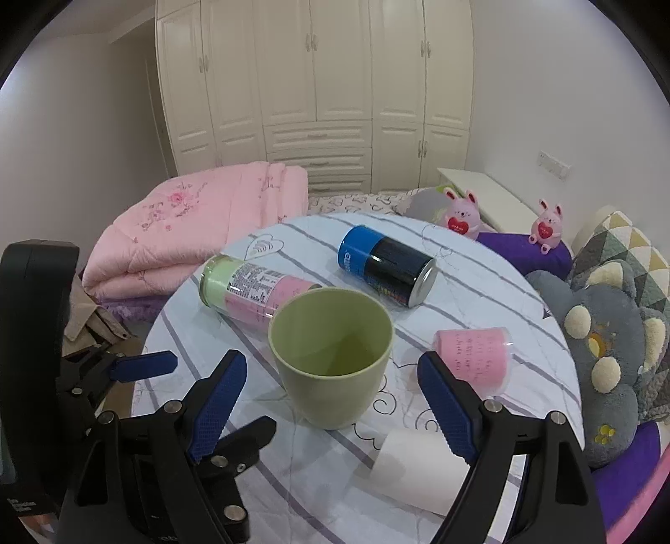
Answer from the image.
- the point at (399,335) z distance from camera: 10.6 inches
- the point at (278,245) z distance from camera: 15.8 inches
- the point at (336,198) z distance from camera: 59.8 inches
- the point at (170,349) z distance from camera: 10.2 inches
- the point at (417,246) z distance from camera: 15.2 inches
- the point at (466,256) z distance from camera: 14.3 inches
